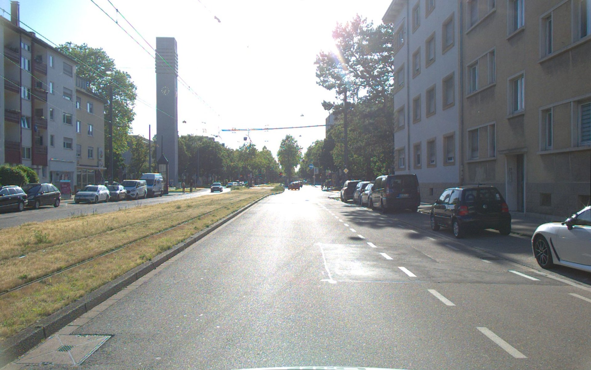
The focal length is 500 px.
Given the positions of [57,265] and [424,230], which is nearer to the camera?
[57,265]

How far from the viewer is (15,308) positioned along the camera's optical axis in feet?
18.7

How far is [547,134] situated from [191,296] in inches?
616

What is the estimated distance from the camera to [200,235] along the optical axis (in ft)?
45.3

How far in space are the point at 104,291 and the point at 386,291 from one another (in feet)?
13.1

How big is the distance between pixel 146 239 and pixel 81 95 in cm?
5727

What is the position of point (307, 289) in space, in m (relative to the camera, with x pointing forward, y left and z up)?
(7.44, -0.11, -1.53)

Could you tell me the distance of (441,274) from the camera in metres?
8.80

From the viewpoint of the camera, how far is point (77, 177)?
198 feet

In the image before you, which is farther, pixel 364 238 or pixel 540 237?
pixel 364 238

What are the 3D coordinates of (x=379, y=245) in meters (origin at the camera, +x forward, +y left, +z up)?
(13.13, -2.08, -1.59)

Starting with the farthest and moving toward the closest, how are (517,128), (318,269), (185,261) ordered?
(517,128), (185,261), (318,269)

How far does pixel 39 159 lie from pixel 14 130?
14.3 feet

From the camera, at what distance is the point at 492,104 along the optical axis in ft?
73.5

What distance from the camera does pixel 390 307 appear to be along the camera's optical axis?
6630 mm

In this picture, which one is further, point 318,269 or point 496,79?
point 496,79

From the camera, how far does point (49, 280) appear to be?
23.9 ft

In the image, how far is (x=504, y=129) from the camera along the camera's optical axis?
2116 cm

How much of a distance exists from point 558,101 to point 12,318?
1712cm

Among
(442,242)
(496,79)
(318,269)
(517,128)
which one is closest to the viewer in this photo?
(318,269)

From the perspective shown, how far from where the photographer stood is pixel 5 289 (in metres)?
6.37

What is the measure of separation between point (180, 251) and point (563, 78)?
13.7m

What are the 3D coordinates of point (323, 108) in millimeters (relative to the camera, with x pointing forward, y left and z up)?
(56836, -2661, 7974)
